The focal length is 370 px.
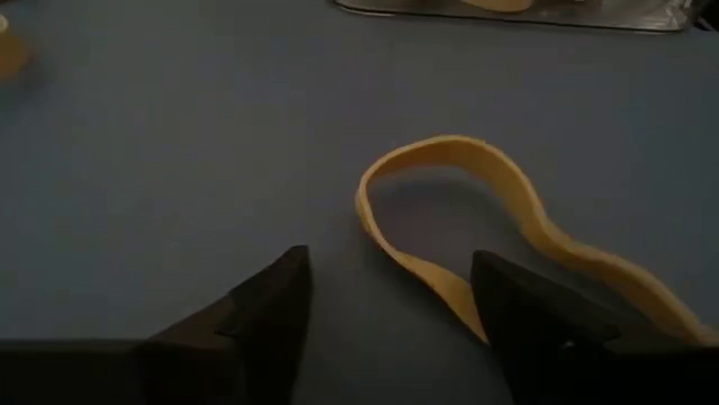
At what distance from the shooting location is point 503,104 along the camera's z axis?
6.37 inches

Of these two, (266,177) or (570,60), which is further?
(570,60)

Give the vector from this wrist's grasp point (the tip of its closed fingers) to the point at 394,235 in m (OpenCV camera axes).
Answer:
(0.001, -0.009, 0.012)

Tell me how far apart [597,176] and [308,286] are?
0.120 metres

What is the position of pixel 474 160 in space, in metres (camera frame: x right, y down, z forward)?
(0.039, -0.016, 0.126)

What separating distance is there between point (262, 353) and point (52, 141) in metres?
0.128

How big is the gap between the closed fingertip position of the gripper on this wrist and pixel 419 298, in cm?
1.1

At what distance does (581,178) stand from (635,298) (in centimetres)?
5.1

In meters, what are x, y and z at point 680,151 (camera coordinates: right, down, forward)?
(0.134, -0.023, 0.152)

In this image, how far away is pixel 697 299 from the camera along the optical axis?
0.115 meters

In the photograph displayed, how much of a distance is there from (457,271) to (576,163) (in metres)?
0.073

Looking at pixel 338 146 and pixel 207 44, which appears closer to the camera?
pixel 338 146

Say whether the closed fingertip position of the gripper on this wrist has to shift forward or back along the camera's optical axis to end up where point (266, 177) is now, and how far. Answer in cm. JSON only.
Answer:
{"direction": "forward", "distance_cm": 2.2}

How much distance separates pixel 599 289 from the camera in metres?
0.114

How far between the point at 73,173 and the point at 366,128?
4.22 inches

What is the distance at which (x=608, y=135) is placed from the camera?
0.155m

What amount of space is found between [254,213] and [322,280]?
0.110 ft

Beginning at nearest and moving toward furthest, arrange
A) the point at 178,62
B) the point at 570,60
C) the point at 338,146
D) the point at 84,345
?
the point at 84,345
the point at 338,146
the point at 178,62
the point at 570,60

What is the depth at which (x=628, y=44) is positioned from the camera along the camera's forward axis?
195 mm

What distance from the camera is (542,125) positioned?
15.6 cm

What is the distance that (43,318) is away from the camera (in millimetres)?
98

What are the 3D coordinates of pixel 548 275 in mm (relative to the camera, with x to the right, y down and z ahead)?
(60, 22, 116)

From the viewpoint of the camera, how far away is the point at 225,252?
113 millimetres

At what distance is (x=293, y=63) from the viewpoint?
16.8 cm

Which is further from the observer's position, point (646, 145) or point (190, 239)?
point (646, 145)

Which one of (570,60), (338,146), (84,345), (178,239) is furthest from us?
(570,60)

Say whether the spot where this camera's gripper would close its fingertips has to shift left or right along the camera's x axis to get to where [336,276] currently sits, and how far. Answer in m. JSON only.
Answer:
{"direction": "left", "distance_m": 0.018}
